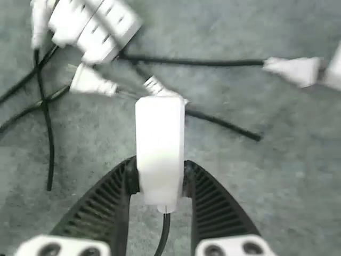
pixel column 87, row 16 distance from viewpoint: 20.0 cm
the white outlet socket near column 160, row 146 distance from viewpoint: 11.9 cm
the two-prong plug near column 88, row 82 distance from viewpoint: 21.5 cm
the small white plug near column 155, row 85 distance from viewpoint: 21.7 cm
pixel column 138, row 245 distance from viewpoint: 22.8 cm
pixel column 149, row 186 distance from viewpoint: 12.1 cm
